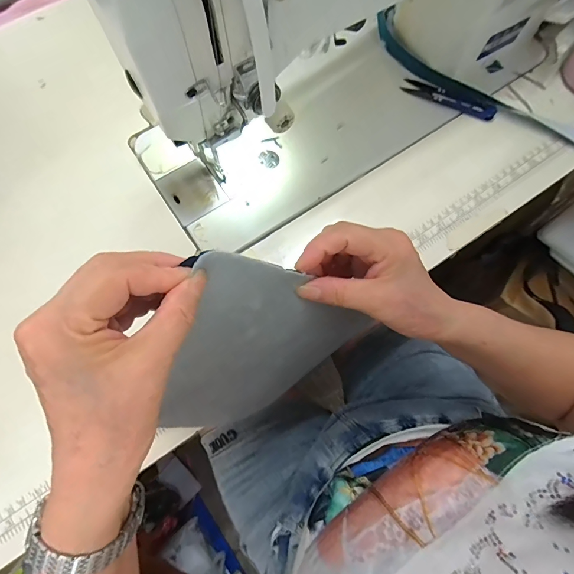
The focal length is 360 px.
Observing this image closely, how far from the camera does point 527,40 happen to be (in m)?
0.41

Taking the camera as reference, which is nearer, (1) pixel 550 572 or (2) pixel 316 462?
(1) pixel 550 572

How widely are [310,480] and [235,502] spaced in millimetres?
118

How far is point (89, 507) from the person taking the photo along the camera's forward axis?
0.16 metres

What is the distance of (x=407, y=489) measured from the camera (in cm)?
23.2

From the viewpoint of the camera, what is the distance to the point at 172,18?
0.604ft

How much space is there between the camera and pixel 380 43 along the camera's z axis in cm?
41.6

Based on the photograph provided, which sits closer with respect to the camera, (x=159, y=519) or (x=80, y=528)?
(x=80, y=528)

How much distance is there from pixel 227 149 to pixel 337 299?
23.1 cm

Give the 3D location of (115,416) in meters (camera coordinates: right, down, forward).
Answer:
(-0.075, 0.057, 0.156)

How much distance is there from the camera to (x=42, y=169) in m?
0.38

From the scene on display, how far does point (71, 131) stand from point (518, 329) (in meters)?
0.48

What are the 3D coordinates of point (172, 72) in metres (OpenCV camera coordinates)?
(-0.068, -0.126, 0.209)

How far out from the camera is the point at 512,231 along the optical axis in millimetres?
673

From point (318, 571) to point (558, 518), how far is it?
138mm

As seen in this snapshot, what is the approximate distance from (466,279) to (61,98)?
2.271ft

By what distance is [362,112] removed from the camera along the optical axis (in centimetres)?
39.5

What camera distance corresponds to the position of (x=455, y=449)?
23.9 centimetres

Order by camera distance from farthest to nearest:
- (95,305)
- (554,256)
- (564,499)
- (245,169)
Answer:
(554,256) → (245,169) → (564,499) → (95,305)

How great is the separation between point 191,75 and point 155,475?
0.98 meters

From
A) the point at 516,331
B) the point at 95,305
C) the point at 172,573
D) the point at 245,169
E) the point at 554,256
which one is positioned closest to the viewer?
the point at 95,305

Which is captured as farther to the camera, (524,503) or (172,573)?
(172,573)

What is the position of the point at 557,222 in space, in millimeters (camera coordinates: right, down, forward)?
(394, -94, 519)
